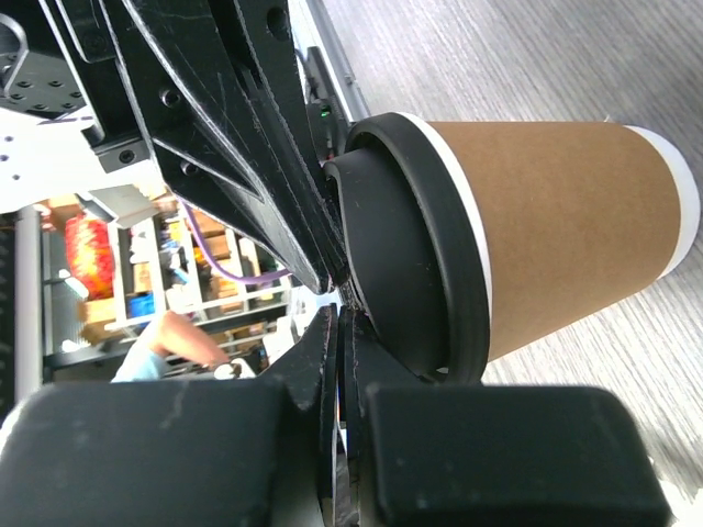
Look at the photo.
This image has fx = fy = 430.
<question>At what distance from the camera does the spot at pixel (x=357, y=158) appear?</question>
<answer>0.120 m</answer>
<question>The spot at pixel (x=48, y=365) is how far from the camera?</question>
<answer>2.860 m</answer>
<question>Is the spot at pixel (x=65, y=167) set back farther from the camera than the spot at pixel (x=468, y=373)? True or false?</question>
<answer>true</answer>
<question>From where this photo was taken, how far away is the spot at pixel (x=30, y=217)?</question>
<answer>3.133 m</answer>
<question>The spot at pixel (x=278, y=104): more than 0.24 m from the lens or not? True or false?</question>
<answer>false</answer>
